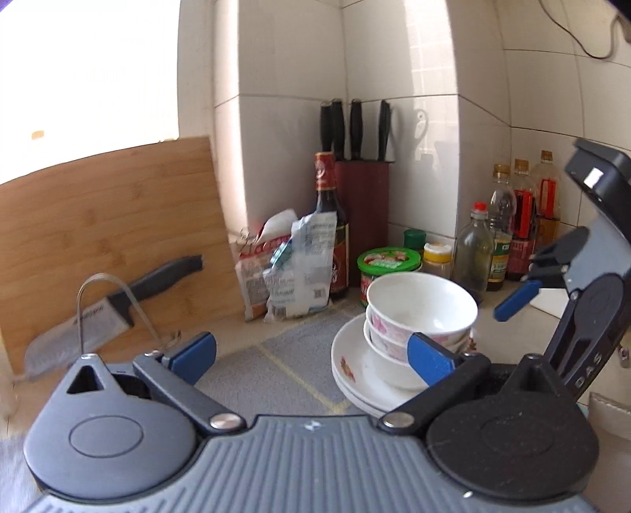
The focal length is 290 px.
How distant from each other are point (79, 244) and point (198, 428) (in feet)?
1.10

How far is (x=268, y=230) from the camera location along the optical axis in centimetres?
47.0

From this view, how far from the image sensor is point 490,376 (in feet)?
0.29

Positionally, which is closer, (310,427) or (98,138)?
(310,427)

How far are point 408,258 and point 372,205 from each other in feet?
0.40

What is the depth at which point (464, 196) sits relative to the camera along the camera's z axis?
444 mm

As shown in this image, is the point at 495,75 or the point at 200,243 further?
the point at 495,75

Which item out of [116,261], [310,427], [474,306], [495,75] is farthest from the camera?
[495,75]

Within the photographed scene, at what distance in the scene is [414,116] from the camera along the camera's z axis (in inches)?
17.76

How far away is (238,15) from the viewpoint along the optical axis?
0.35 meters

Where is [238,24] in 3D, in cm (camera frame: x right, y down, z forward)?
(-12.5, -40.5, 36.1)

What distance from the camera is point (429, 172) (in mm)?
468

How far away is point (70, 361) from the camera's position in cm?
24.9

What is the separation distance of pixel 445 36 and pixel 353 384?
20.99 inches

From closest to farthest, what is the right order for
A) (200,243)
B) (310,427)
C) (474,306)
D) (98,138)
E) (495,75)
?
(310,427) < (474,306) < (200,243) < (98,138) < (495,75)

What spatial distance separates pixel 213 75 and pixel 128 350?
48.6cm

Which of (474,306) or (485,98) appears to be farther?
(485,98)

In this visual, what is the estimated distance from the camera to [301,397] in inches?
11.60

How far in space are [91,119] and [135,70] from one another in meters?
0.13

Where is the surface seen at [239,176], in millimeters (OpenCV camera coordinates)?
(-120, -146, 464)

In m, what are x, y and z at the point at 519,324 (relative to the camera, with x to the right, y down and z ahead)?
(0.330, 0.096, 0.378)

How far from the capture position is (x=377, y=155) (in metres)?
0.52

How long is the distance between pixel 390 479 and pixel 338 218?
0.43 metres
